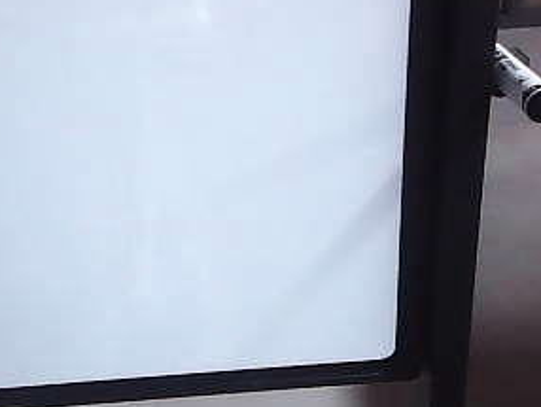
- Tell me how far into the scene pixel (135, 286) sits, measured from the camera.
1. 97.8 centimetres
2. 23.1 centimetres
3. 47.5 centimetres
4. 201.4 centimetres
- 3.
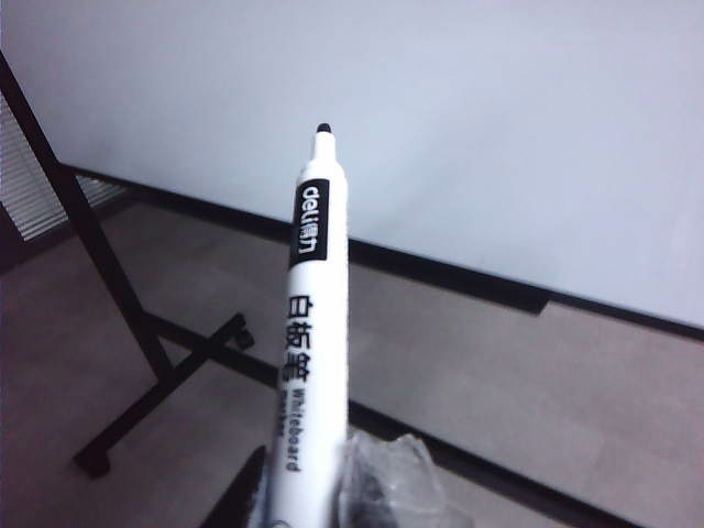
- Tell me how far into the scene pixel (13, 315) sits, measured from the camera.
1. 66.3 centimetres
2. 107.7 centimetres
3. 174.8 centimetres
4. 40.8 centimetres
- 3.
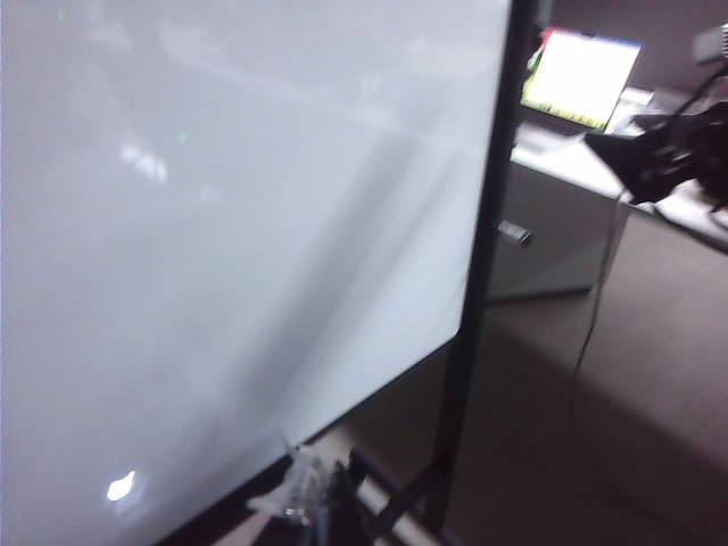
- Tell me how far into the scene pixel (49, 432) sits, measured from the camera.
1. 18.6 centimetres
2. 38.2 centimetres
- 2.
